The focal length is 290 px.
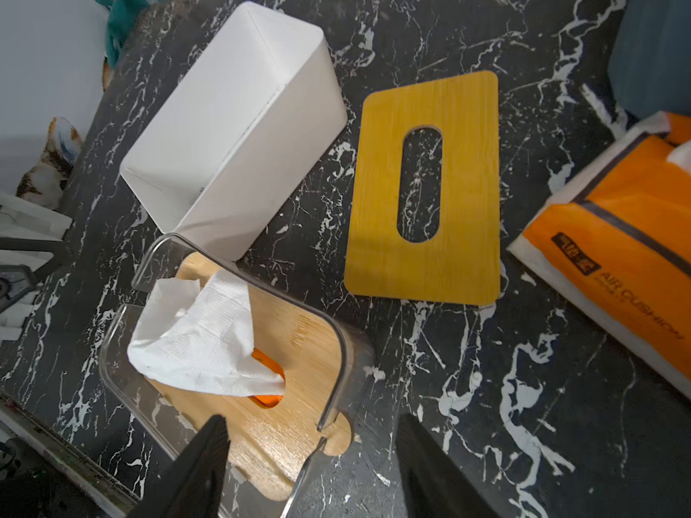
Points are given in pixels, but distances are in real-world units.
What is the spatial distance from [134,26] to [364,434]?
802 millimetres

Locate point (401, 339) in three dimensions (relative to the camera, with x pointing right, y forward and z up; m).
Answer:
(0.046, 0.252, -0.064)

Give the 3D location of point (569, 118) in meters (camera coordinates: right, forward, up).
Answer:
(0.183, 0.264, 0.108)

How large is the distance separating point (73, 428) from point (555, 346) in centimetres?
52.2

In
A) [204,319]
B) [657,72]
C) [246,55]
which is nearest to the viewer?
[204,319]

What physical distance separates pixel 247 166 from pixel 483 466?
0.284 meters

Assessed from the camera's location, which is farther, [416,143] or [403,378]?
[416,143]

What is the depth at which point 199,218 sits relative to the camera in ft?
0.798

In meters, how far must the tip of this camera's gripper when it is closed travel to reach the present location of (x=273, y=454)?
0.115

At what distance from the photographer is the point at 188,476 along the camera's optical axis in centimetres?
6.1

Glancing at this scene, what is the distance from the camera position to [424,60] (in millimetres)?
325

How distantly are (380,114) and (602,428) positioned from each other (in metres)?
0.300

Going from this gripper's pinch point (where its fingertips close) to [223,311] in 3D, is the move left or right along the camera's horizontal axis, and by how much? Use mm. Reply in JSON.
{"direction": "left", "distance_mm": 64}

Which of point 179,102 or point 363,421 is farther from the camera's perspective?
point 179,102

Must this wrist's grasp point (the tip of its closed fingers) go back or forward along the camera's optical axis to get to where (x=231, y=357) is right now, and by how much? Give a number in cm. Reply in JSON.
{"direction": "forward", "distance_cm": 6.9}

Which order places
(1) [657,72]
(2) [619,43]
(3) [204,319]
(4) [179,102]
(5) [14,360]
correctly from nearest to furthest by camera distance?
(3) [204,319]
(1) [657,72]
(2) [619,43]
(4) [179,102]
(5) [14,360]

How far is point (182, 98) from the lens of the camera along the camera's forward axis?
296 mm

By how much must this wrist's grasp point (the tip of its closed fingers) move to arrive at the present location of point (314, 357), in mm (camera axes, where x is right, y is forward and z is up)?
(-11, 92, -8)

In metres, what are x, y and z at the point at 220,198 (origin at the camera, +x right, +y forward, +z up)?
(-0.113, 0.249, 0.050)

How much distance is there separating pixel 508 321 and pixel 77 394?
49.9cm

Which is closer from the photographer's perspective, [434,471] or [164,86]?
[434,471]

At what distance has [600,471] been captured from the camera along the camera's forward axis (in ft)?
0.653

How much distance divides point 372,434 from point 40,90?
77.1 cm

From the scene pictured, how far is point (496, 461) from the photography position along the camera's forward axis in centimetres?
21.3

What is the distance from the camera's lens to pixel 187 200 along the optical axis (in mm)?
355

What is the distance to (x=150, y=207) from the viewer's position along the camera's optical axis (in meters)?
0.257

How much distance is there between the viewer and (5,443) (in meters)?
0.340
